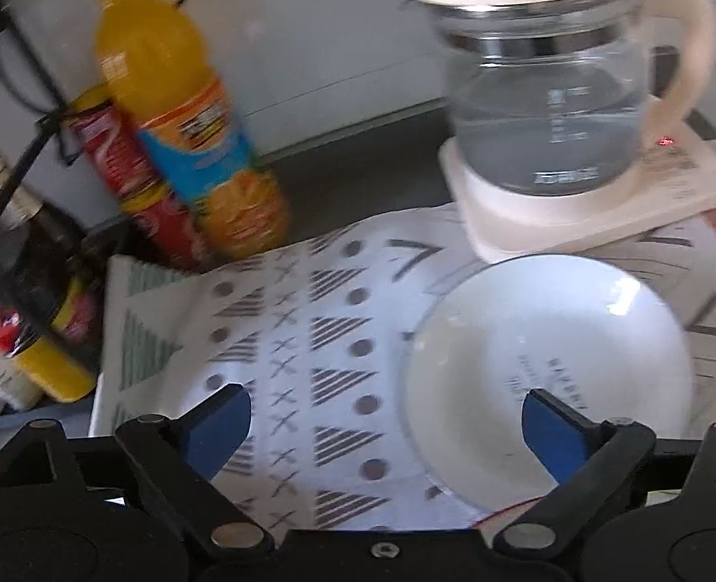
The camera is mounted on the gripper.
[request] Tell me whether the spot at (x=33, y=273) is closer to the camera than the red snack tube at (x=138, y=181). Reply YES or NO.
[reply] YES.
